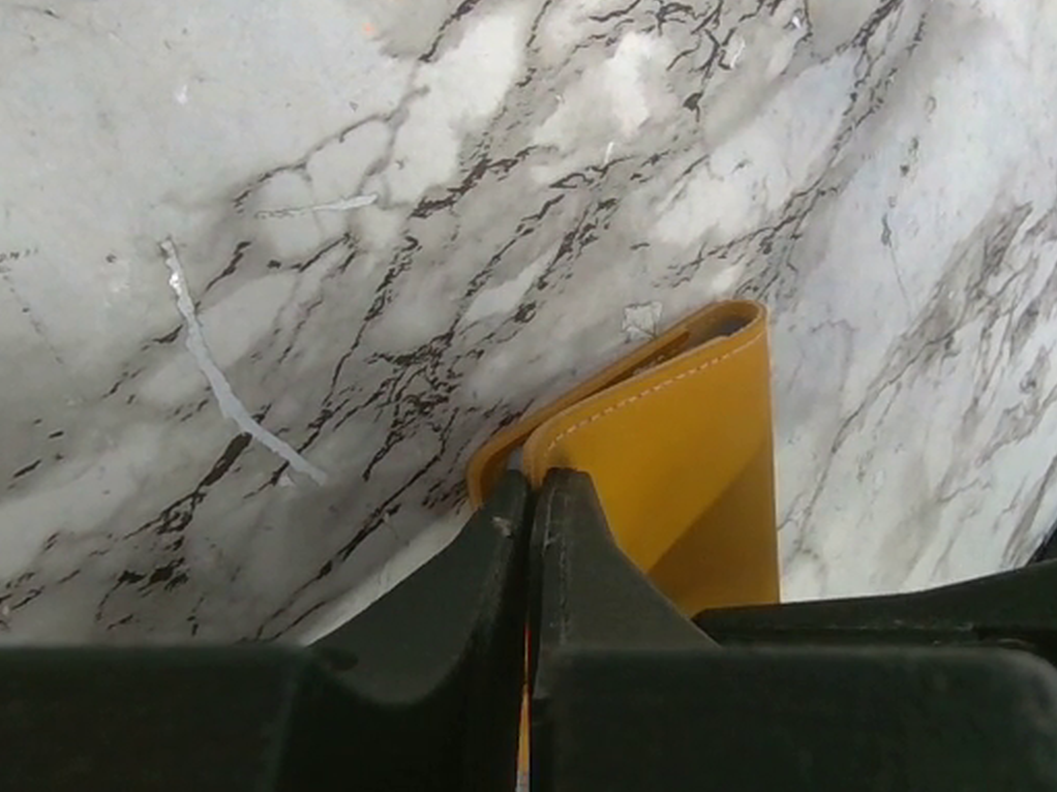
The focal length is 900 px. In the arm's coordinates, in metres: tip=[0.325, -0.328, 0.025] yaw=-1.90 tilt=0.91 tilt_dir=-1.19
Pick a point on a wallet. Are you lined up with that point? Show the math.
Wallet: at (660, 427)
Where the gripper would land if lowered vertically: (486, 464)
Gap right in the picture: about 0.028 m
Gap up in the picture: about 0.003 m
Picture right, in the arm's axes = (cos(yaw), sin(yaw)) = (cos(-1.90), sin(-1.90)) = (-0.323, -0.946)
Picture up, in the arm's axes = (-sin(yaw), cos(yaw)) = (0.946, -0.323)
Move = gap right * picture right + gap up * picture up = 0.028 * (-0.323, -0.946) + 0.003 * (0.946, -0.323) = (-0.006, -0.027) m
Goal = tip + move = (0.325, -0.328) + (-0.006, -0.027) = (0.319, -0.355) m
Distance to move = sqrt((-0.006)^2 + (-0.027)^2) = 0.028 m
Lined up (within 0.02 m)? 0.028 >= 0.02, so no
